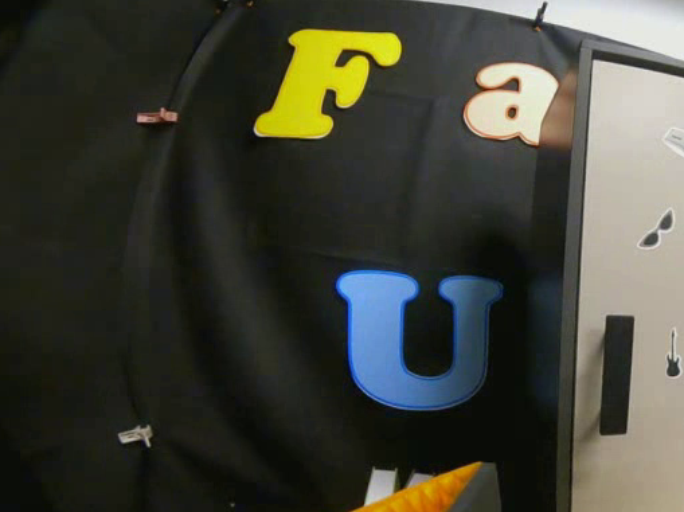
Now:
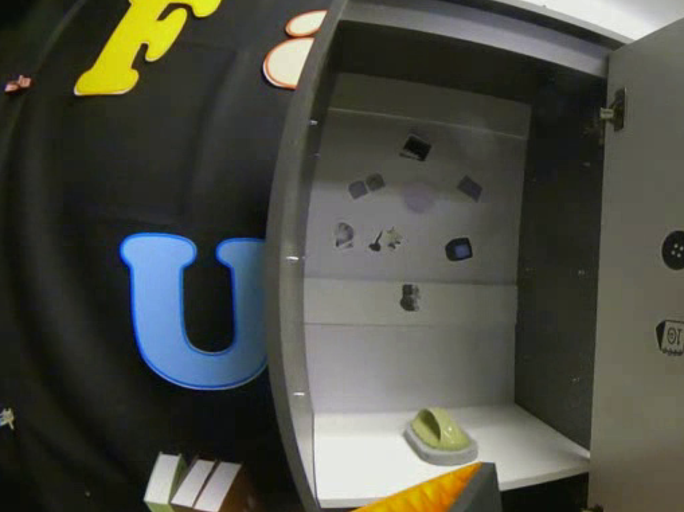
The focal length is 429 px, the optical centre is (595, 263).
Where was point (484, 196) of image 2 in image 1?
out of view
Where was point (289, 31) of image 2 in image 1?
[480, 83]
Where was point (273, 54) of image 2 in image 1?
[470, 105]
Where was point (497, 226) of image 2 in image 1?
out of view
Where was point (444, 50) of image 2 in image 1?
hidden
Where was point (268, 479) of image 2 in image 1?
hidden
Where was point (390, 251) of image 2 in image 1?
hidden
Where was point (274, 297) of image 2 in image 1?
[572, 334]
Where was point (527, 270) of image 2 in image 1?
out of view
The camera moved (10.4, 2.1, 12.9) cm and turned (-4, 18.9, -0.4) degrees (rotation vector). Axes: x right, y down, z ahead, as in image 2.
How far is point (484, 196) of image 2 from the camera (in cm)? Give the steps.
Same point in image 1: out of view, so can't triangulate
Estimated depth ≈ 72.0 cm
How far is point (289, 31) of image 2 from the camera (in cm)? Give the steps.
Same point in image 1: (480, 83)
Lens distortion: too large to triangulate
Estimated depth ≈ 58.9 cm
